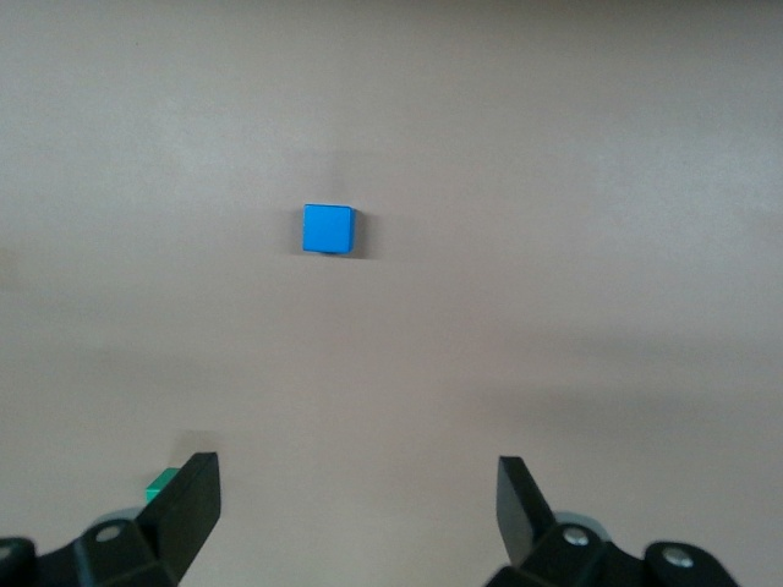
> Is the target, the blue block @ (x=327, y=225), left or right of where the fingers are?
Left, no doubt.
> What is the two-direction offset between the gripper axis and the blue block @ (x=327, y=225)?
Shift 5.6 cm left and 9.3 cm up.
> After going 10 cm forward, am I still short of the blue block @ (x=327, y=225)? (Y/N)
Y
